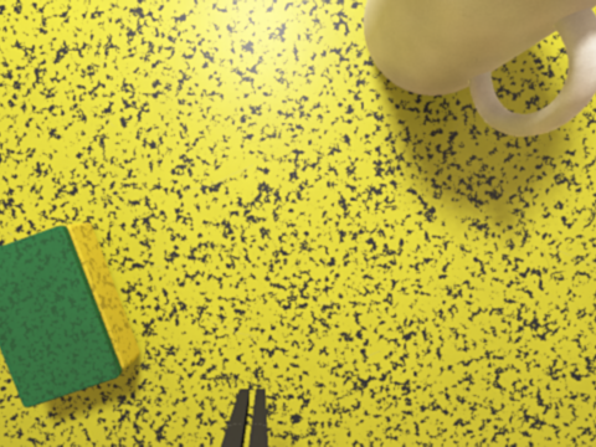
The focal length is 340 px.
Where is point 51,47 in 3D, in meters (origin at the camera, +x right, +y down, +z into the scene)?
(-0.147, -0.105, 0.197)

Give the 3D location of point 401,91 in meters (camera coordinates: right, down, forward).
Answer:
(0.061, -0.078, 0.206)

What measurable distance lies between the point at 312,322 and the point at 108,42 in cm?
20.8

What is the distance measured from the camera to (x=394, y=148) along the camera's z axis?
0.208 metres

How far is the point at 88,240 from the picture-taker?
0.637 feet

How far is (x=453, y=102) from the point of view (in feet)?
0.680

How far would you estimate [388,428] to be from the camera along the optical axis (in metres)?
0.219

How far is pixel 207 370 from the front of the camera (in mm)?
213

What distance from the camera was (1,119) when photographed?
0.650ft

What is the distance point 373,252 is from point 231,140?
0.109 metres

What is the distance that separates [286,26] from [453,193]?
14.0 centimetres

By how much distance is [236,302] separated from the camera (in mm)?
210

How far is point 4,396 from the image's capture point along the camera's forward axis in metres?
0.209

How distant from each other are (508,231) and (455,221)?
3.2cm

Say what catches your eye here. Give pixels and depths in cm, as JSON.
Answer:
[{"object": "sponge", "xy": [54, 312], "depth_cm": 17.7}, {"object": "mug", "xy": [482, 41], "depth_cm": 14.0}]
